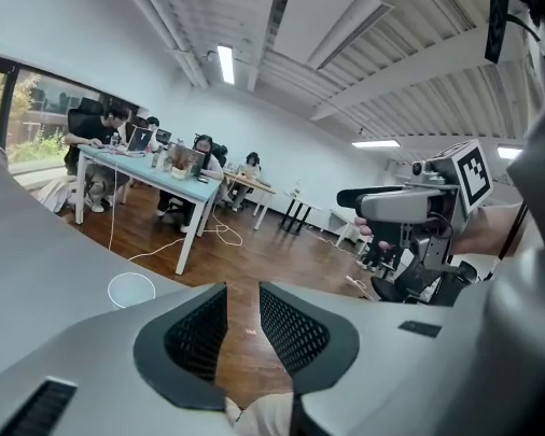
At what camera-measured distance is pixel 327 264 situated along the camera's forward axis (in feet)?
9.811

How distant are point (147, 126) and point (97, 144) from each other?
136.3 cm

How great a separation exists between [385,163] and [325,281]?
467.1 cm

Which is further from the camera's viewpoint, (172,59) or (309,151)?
(309,151)

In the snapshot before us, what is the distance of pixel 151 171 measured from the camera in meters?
0.946

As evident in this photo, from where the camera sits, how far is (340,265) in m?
3.248

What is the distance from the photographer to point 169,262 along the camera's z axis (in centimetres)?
127.9

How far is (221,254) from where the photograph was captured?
179.6 centimetres

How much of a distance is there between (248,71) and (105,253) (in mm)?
4234

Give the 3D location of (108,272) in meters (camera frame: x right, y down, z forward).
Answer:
(-0.364, 0.139, 0.252)

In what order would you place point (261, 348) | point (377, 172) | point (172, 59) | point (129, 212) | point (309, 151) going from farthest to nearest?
1. point (377, 172)
2. point (309, 151)
3. point (172, 59)
4. point (129, 212)
5. point (261, 348)

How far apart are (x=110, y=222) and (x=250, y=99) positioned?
13.006 feet

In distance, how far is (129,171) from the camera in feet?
2.749

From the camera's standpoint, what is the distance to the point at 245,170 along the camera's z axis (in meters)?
2.815

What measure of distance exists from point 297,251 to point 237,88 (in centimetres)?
402.9

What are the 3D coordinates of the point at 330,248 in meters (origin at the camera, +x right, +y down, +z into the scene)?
(1.434, 0.754, 4.032)

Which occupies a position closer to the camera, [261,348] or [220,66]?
[261,348]

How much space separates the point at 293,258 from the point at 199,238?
4.823 ft

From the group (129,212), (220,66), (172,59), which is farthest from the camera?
(220,66)

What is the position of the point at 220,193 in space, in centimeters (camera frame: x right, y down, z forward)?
(-92.8, -43.9, 276.6)

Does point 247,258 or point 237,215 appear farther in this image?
point 237,215

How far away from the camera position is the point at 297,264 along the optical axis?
247.2cm

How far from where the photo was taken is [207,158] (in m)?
1.609
